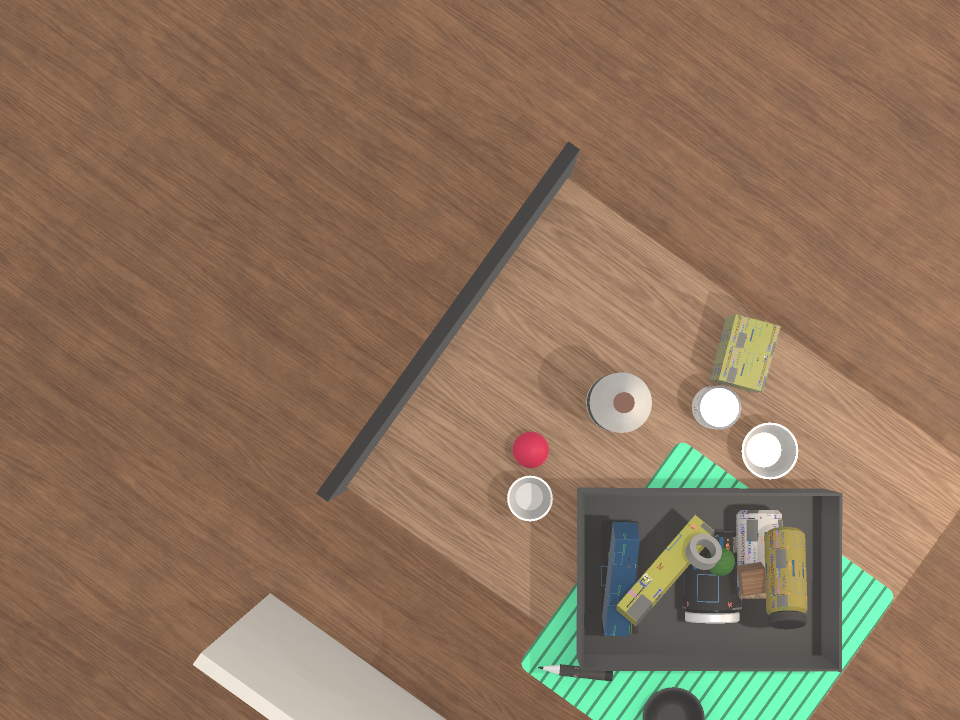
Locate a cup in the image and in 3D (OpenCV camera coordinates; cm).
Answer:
(530, 498), at (7.8, 21.3, 427.3)

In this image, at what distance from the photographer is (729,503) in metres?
4.272

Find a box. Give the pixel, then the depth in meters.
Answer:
[620,576], 4.123 meters

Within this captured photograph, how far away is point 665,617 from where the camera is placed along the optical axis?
4.270m

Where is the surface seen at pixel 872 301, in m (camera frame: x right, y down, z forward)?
(0.716, -0.107, 5.073)

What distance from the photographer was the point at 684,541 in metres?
4.131

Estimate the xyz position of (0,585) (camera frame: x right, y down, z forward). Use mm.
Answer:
(-875, 411, 5072)

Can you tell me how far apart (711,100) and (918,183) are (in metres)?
0.407

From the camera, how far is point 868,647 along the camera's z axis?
5.064 m

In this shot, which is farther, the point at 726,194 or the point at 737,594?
the point at 726,194

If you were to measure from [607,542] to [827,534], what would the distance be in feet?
1.093

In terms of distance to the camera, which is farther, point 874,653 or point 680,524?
point 874,653

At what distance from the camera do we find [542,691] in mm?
5065

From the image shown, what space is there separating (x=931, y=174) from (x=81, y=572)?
1713 millimetres

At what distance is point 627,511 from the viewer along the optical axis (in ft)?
14.019

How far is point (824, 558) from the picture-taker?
4.234 m

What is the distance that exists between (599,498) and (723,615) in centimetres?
26.6

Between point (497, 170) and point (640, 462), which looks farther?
point (497, 170)

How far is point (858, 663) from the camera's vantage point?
199.35 inches
